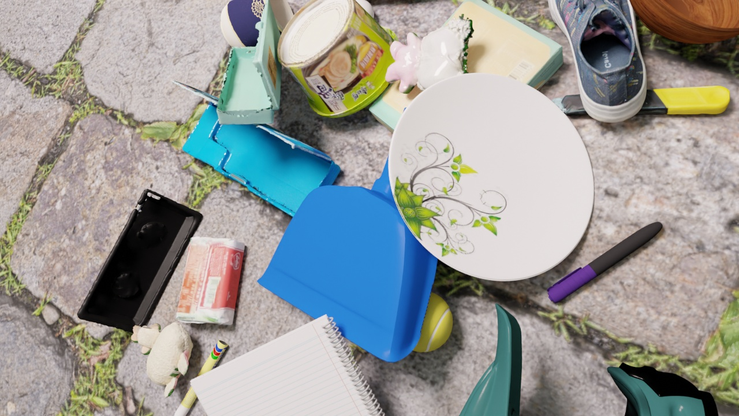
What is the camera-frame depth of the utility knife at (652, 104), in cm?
57.5
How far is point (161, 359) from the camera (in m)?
0.67
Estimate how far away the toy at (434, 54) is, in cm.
62.1
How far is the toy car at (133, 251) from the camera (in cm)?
74.8
